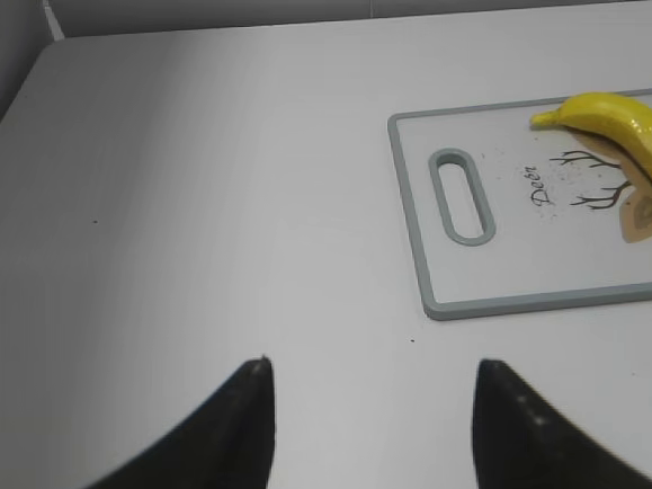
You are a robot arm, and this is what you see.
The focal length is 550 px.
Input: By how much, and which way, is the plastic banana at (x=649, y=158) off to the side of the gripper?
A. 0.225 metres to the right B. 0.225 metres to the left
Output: A.
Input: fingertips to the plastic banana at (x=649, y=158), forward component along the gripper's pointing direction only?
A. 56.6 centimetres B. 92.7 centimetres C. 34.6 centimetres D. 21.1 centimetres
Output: C.
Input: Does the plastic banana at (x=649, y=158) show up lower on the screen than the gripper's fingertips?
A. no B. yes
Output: A.
